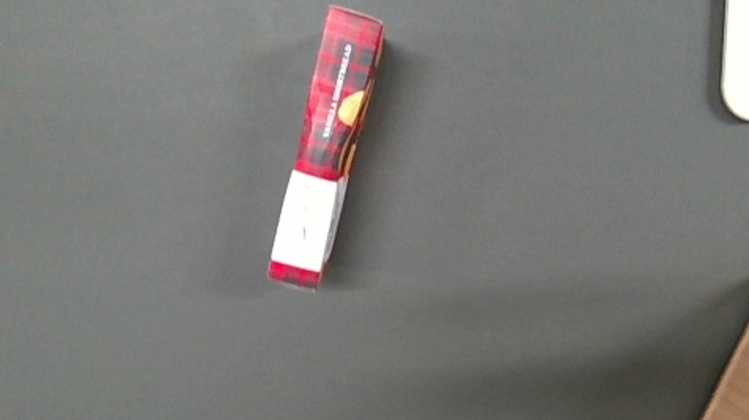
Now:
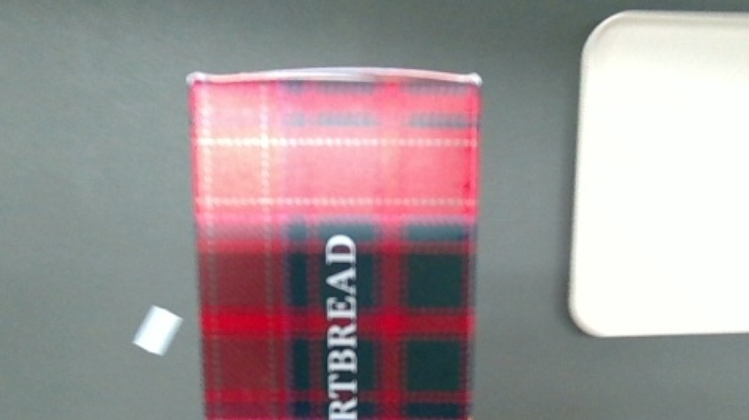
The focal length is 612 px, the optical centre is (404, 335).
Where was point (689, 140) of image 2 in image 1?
out of view
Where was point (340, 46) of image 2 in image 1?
out of view
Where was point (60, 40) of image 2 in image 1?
out of view
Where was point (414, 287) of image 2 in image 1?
moved
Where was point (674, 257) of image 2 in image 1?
out of view
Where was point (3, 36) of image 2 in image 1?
out of view
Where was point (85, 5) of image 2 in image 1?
out of view
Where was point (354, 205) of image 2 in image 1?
out of view
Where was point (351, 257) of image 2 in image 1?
out of view
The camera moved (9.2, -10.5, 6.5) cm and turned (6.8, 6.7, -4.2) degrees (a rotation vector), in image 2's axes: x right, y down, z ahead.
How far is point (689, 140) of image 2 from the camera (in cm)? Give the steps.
Same point in image 1: out of view, so can't triangulate
Estimated depth ≈ 51.8 cm
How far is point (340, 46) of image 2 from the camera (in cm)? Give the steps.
Same point in image 1: out of view, so can't triangulate
Estimated depth ≈ 47.0 cm
